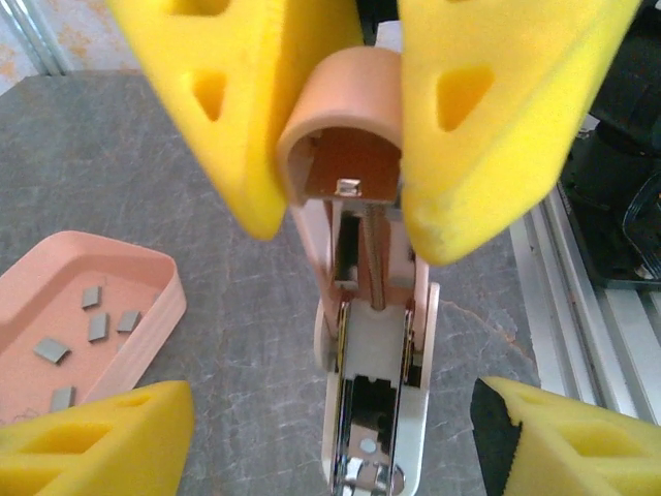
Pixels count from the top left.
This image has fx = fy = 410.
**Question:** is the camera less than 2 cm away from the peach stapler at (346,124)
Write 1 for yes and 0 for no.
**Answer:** 0

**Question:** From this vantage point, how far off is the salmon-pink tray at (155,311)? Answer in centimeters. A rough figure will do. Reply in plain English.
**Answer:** The camera is separated from the salmon-pink tray at (155,311) by 27 cm.

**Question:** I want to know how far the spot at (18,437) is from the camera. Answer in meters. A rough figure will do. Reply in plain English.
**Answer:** Along the camera's viewing axis, the spot at (18,437) is 0.07 m out.

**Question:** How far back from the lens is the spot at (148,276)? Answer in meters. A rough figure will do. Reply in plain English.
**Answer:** Measured from the camera, the spot at (148,276) is 0.33 m away.

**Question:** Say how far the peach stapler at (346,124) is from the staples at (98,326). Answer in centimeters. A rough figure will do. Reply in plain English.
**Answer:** In the real scene, the peach stapler at (346,124) and the staples at (98,326) are separated by 32 cm, point to point.

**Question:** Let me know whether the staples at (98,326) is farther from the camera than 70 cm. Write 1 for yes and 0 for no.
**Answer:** 0

